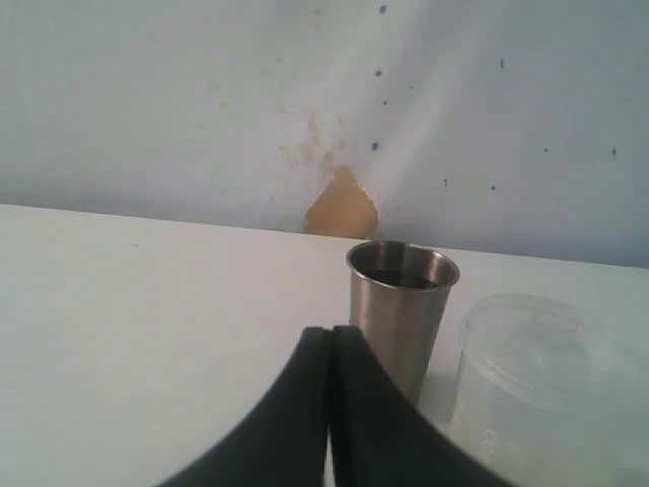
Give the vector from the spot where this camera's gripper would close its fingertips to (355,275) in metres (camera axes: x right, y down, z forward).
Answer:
(0.023, 0.009, 0.253)

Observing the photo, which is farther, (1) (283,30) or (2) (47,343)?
(1) (283,30)

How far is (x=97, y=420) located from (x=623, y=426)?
415 mm

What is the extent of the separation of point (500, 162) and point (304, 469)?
707 mm

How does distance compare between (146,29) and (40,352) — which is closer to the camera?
(40,352)

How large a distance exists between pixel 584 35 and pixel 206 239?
56.4 cm

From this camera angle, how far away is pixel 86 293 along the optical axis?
1.754 feet

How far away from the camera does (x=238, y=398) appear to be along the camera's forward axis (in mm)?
407

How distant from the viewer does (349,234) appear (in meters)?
0.77

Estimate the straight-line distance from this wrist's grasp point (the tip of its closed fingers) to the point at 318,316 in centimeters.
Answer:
41.9

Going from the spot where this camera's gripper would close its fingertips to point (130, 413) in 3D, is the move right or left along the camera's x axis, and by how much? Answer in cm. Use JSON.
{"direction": "left", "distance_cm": 14.7}

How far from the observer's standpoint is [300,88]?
0.69 metres

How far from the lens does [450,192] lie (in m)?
0.73

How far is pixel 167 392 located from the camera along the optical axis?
405 mm

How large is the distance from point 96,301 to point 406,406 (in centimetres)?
50.7

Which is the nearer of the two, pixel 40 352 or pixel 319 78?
pixel 40 352

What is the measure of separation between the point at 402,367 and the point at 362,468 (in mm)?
347

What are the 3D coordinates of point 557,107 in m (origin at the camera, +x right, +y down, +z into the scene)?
(0.316, -0.154, 0.678)

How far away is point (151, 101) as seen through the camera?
713 millimetres

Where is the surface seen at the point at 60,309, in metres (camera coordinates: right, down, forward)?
(-0.261, 0.088, 0.502)

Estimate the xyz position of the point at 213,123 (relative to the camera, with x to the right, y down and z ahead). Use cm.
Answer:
(-15.7, -14.1, 71.9)

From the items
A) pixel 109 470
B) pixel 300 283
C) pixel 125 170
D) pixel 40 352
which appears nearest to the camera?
pixel 109 470

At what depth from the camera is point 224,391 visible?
41.3 centimetres

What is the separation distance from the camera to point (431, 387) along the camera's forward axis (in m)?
0.44

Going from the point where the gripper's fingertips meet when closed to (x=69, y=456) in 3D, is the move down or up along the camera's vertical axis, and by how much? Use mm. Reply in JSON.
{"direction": "down", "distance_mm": 126}

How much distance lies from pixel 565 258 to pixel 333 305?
41.2 cm

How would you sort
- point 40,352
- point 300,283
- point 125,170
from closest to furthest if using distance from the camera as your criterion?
1. point 40,352
2. point 300,283
3. point 125,170
